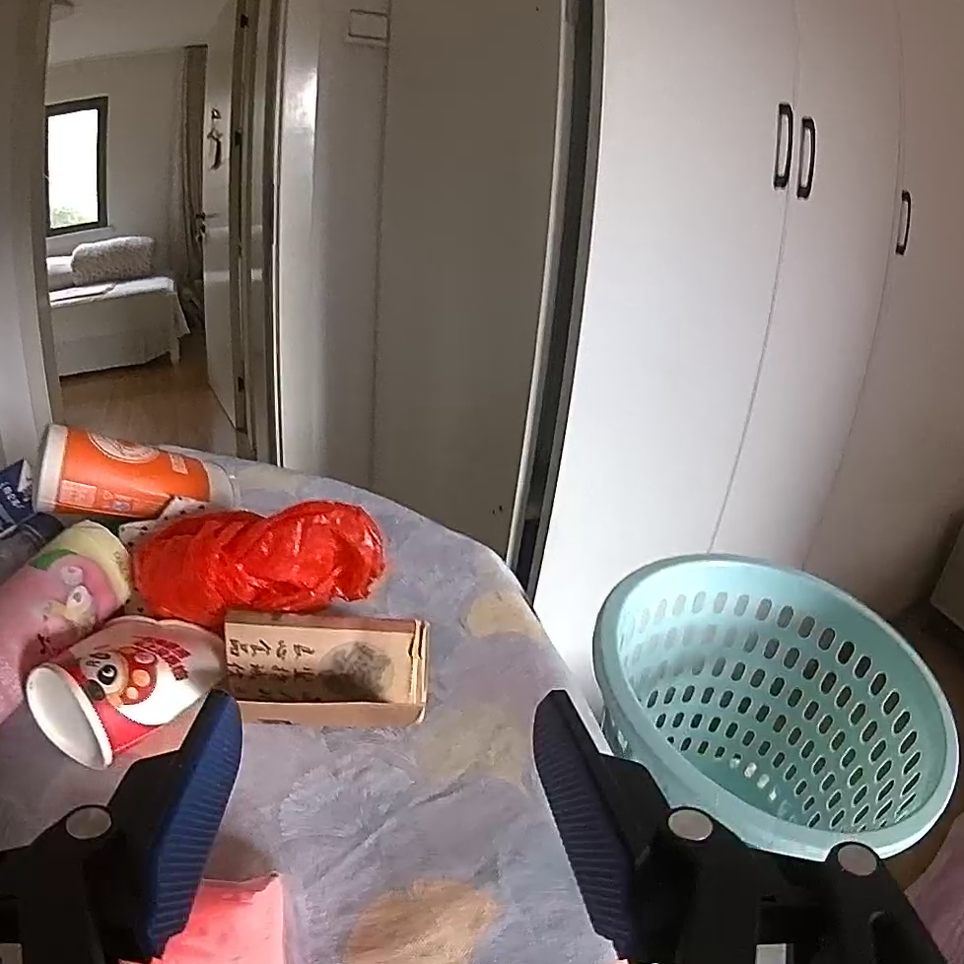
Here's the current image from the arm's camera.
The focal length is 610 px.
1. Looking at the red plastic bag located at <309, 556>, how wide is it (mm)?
43 mm, roughly.
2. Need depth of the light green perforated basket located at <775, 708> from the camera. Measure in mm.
The camera is 447 mm from the light green perforated basket located at <775, 708>.
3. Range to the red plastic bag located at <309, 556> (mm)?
Close to 260 mm.
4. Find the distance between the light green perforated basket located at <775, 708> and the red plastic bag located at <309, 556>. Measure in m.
About 0.436 m apart.
